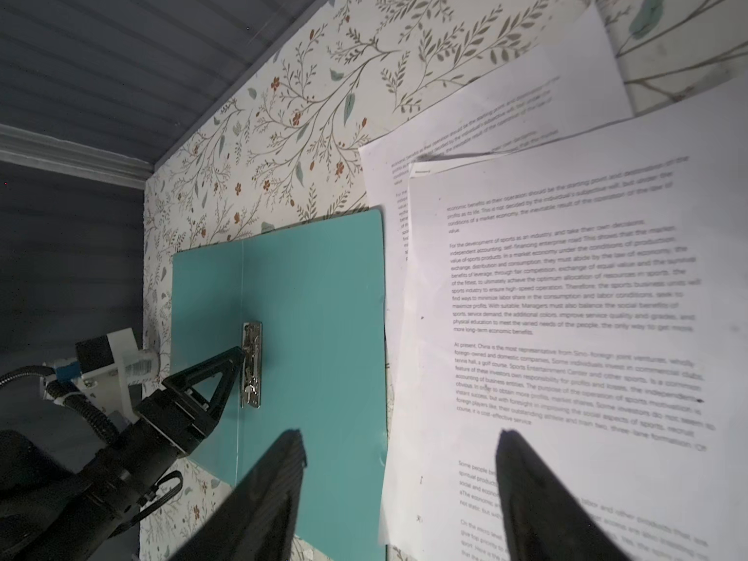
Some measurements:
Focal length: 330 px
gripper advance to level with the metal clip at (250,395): 23.9 cm
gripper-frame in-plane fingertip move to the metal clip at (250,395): left by 18.6 cm / down by 24.0 cm
